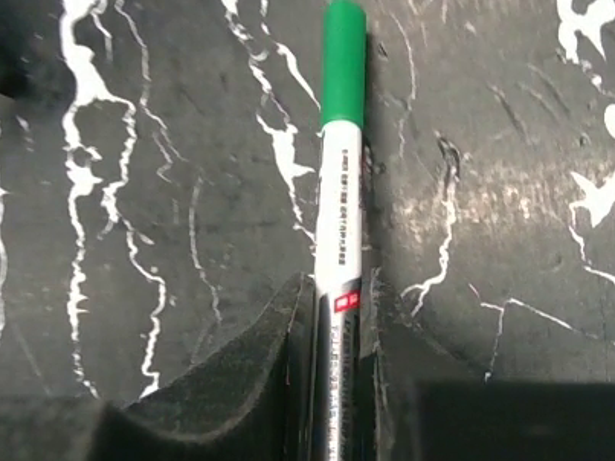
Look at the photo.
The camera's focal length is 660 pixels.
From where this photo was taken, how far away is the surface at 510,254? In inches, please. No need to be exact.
That's 7 inches.
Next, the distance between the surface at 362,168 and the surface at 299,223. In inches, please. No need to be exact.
Just about 1 inch.
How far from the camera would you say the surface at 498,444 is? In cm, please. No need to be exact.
It's 3 centimeters away.
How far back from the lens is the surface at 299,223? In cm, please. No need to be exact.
Its depth is about 19 centimeters.
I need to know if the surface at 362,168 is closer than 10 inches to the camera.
Yes
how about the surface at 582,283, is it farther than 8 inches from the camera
No
